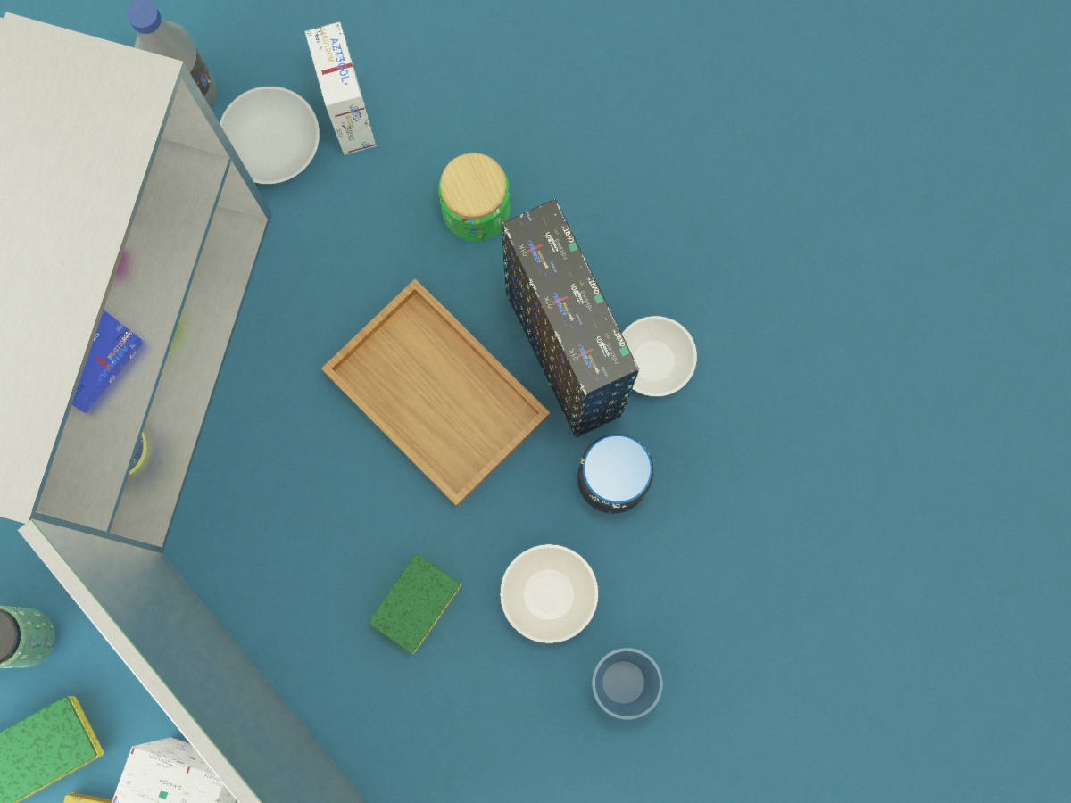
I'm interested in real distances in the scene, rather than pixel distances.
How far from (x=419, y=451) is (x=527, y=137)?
374 mm

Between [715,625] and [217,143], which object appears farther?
[715,625]

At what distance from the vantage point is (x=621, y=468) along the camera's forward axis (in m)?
1.661

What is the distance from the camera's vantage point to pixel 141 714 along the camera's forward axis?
172.2cm

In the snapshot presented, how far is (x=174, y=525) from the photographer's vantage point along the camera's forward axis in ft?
5.750

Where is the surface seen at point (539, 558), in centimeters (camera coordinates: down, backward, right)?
(16.7, -173.1, 0.4)

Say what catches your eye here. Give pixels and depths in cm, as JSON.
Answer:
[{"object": "jar", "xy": [615, 474], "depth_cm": 166.1}, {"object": "bowl", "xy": [549, 593], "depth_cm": 173.9}]

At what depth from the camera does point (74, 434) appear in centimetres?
152.5

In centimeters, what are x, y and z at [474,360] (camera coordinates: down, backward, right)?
(-4.4, -177.8, -6.7)

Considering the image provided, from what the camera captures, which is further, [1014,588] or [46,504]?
[1014,588]

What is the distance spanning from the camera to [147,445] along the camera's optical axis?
1.755m

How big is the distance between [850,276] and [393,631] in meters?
0.633

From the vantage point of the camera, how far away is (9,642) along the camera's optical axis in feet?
5.271

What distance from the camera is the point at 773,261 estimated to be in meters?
1.799

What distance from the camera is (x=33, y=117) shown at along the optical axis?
1334mm

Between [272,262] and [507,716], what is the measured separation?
21.98 inches

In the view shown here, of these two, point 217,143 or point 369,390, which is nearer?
point 217,143

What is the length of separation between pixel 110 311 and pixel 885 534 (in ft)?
2.761
